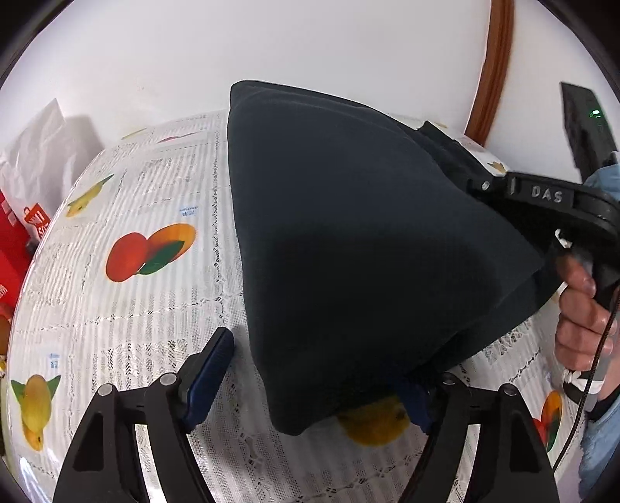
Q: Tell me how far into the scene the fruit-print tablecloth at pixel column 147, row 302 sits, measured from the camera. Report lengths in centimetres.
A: About 13.5 cm.
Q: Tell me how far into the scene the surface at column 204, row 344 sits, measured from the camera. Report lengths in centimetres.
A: About 12.3 cm.
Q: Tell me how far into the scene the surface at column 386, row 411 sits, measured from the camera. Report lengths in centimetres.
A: About 10.2 cm.
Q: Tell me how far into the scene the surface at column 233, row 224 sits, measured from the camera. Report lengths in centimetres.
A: About 18.0 cm.
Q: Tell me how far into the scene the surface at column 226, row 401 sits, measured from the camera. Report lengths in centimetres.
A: About 10.4 cm.
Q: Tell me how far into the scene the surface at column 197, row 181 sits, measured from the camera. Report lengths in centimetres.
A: About 21.8 cm.
